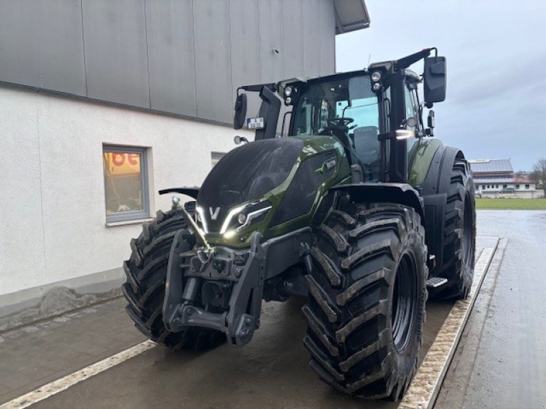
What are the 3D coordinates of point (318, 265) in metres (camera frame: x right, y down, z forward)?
(0.30, 0.40, 2.74)

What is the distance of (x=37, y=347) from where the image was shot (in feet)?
13.5

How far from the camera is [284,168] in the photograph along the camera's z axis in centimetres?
307

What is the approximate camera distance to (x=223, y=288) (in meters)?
2.76

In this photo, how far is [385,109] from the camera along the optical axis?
3930 millimetres

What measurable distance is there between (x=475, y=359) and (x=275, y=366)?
1.63 meters

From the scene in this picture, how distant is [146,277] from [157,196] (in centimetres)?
329

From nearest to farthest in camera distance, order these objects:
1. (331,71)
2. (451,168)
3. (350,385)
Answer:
1. (350,385)
2. (451,168)
3. (331,71)

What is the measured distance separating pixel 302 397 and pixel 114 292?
381cm

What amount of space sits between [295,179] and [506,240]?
8.25 metres

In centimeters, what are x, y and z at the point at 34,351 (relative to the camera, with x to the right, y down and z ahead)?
(-229, 141, 402)

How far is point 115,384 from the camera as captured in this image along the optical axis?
3.24 m

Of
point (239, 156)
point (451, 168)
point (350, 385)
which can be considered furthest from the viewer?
point (451, 168)

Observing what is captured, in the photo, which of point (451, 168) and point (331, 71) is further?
point (331, 71)

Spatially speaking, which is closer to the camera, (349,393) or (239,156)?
(349,393)

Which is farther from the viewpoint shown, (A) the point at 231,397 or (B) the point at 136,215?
(B) the point at 136,215

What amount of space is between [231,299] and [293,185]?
0.96 metres

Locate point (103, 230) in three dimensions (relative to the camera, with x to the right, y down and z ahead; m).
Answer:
(-2.31, 0.35, 5.68)

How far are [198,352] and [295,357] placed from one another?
869 mm

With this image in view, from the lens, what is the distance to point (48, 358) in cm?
384

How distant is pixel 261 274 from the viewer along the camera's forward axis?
2.72 m

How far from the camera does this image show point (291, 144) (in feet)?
10.6

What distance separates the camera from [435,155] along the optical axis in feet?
15.7
